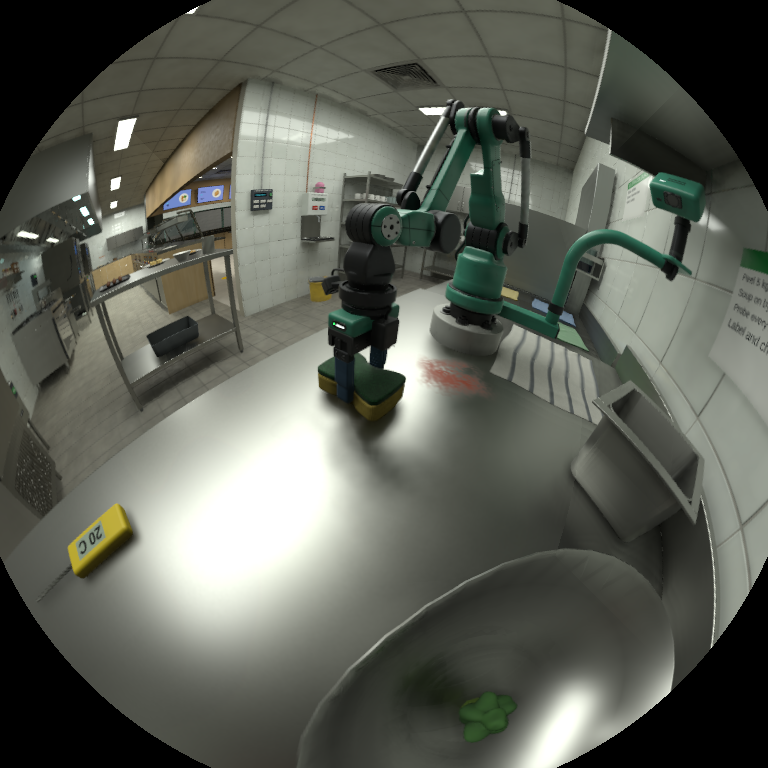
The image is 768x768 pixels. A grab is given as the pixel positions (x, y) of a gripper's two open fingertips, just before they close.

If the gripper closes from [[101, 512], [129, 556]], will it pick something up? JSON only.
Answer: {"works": true}

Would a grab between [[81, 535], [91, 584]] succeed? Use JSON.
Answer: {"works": true}

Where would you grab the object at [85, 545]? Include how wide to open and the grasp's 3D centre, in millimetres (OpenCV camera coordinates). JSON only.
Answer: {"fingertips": [[82, 529], [113, 572]], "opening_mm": 77, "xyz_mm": [-277, 159, 85]}

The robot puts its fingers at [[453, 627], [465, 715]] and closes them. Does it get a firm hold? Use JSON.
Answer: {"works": false, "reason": "finger_hits_object"}

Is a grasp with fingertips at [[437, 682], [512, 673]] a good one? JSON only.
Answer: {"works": false, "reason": "slips"}

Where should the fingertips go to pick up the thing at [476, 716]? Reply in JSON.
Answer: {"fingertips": [[441, 739], [503, 679]]}

